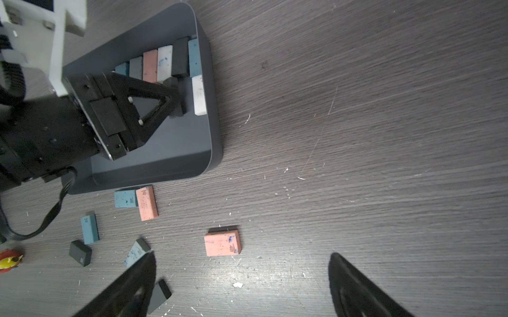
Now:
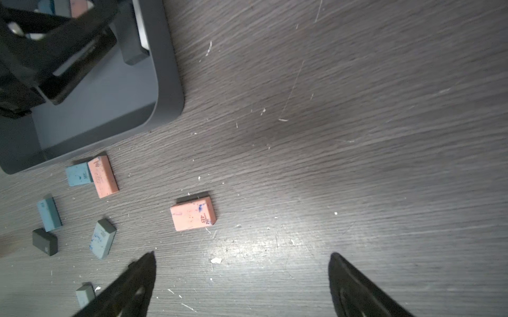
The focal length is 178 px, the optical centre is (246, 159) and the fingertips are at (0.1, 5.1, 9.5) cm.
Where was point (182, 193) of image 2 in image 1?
[214, 224]
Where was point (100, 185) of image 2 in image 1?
[144, 210]
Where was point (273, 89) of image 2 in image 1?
[295, 155]
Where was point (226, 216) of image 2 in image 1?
[250, 247]
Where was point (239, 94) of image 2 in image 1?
[268, 155]
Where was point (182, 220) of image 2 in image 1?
[213, 247]
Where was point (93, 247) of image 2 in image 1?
[128, 263]
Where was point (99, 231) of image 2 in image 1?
[136, 249]
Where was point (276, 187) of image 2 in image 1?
[293, 228]
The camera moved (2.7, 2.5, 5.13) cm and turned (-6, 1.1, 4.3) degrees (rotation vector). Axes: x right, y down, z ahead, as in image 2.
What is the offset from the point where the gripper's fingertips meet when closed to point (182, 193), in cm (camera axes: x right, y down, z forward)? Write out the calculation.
In image 1: (214, 224)
Lens distortion: small
Without the rotation = (214, 224) rotated by (6, -1.1, -4.3) degrees = (216, 206)
Shift in x = 216 − 182 = 34 px
Pixels from centre = 216 − 246 = -30 px
Depth = (focal length × move right − pixels from centre × move ahead) / shift = (178 × 2.7 − (-30) × 5.13) / 34 = (480.6 − (-153.9)) / 34 = 634.5 / 34 = 18.7 cm
Right of the camera ≈ -6.7 cm
Down from the camera ≈ 3.3 cm
Offset = (right, down, depth) − fingertips = (-6.7, 3.3, 18.7) − (0.1, 5.1, 9.5) = (-6.8, -1.8, 9.2) cm
Would closing now pinch that exact spot? no
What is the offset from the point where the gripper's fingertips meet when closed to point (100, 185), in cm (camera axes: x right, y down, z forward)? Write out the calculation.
In image 1: (144, 210)
Lens distortion: small
Without the rotation = (144, 210) rotated by (6, -1.1, -4.3) degrees = (146, 198)
Shift in x = 146 − 100 = 46 px
Pixels from centre = 146 − 246 = -100 px
Depth = (focal length × move right − pixels from centre × move ahead) / shift = (178 × 2.7 − (-100) × 5.13) / 46 = (480.6 − (-513)) / 46 = 993.6 / 46 = 21.6 cm
Right of the camera ≈ -17.8 cm
Down from the camera ≈ 3.0 cm
Offset = (right, down, depth) − fingertips = (-17.8, 3.0, 21.6) − (0.1, 5.1, 9.5) = (-17.9, -2.1, 12.1) cm
Would closing now pinch that exact spot? no
